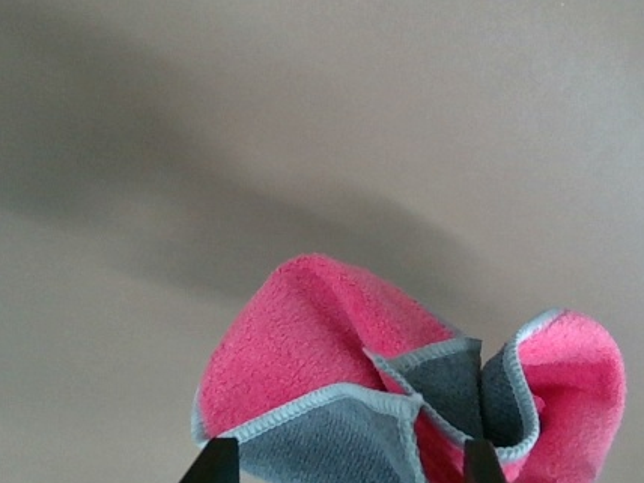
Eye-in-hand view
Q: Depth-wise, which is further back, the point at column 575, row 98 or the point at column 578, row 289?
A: the point at column 578, row 289
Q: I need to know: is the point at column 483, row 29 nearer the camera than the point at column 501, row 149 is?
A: Yes
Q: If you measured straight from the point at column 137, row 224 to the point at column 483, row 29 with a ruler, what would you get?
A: roughly 24.1 cm
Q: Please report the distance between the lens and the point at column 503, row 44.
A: Around 35.6 cm.
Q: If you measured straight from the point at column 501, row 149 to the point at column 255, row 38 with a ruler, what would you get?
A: Roughly 18.9 cm.
